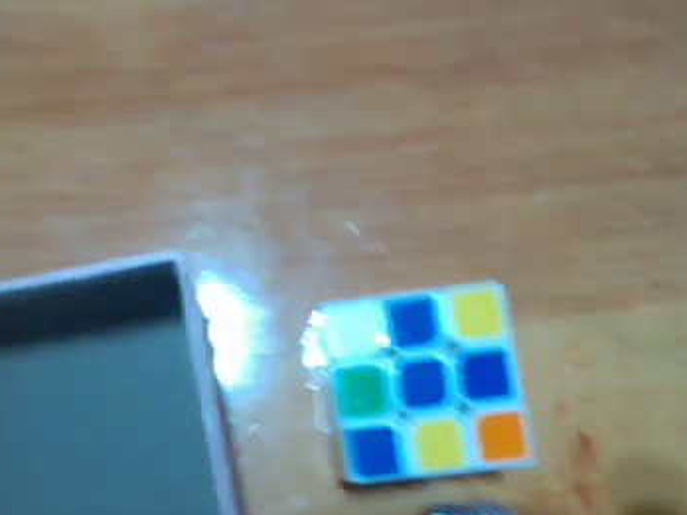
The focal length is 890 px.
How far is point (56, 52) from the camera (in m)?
0.338
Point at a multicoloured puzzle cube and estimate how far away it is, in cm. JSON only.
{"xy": [431, 415], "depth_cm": 26.6}
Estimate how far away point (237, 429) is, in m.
0.325
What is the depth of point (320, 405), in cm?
32.4
